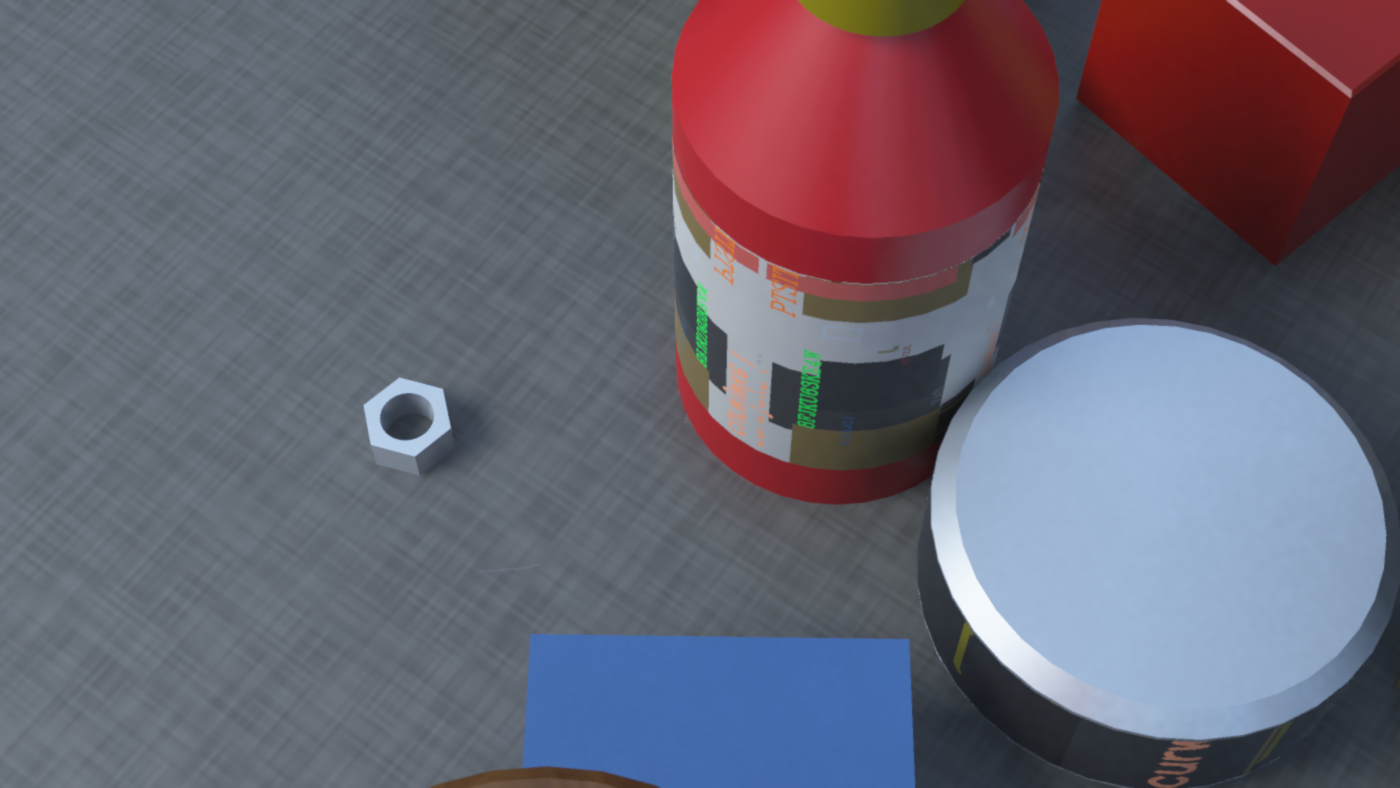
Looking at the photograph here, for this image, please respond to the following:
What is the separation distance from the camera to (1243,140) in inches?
16.23

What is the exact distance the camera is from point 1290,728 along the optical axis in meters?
0.353

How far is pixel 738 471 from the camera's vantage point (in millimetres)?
404

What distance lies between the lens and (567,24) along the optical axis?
462 mm

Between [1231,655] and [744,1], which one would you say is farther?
[1231,655]

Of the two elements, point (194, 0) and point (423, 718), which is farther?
point (194, 0)

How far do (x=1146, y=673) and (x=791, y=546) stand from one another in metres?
0.080

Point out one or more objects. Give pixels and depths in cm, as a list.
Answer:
- can [1155, 553]: 35.8 cm

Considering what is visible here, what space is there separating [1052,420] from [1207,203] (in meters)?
0.090

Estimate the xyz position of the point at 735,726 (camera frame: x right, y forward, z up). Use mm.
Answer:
(6, 343, -57)

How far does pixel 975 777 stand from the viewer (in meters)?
0.373

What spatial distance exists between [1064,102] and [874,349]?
0.420 feet

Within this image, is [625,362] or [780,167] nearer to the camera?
[780,167]

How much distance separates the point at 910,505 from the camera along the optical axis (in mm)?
401

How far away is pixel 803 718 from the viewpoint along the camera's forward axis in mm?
344

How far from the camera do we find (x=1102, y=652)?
13.71 inches

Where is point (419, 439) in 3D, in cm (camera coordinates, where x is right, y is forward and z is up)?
(-5.6, 39.9, -0.9)

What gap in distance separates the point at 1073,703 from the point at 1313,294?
0.127 meters
